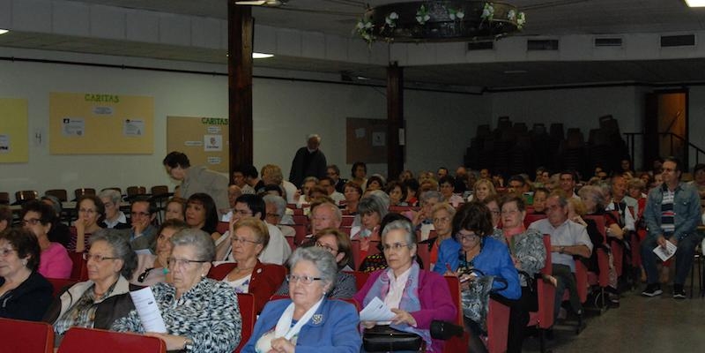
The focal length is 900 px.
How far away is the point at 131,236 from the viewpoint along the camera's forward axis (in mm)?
7121

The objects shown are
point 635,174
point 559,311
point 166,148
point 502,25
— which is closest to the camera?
point 559,311

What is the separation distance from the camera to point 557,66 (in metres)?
18.6

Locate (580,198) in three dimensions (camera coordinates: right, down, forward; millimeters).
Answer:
(2258, 214, 8969)

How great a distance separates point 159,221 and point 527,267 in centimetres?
965

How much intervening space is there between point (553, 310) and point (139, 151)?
989 cm

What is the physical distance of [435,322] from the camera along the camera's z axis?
177 inches

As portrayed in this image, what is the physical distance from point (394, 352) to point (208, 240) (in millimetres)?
1012

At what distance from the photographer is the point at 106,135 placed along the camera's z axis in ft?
48.0

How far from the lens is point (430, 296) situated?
4.68 meters

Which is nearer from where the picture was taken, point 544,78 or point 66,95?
point 66,95

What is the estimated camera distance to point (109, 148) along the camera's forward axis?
48.1 feet

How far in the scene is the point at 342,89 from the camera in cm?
1934

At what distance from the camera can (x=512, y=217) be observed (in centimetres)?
664

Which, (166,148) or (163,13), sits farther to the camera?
(166,148)

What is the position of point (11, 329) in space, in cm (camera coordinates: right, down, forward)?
(-133, 60, 353)

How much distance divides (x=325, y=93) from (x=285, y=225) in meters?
11.3

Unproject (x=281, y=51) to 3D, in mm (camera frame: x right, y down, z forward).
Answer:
(-1167, -2052, 14891)

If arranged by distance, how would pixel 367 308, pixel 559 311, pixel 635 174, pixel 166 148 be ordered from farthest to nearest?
pixel 635 174
pixel 166 148
pixel 559 311
pixel 367 308

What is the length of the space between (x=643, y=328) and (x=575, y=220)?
108 centimetres

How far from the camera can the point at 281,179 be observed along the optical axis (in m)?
11.9

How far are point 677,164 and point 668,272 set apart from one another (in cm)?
154

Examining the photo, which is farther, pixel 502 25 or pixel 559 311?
pixel 502 25
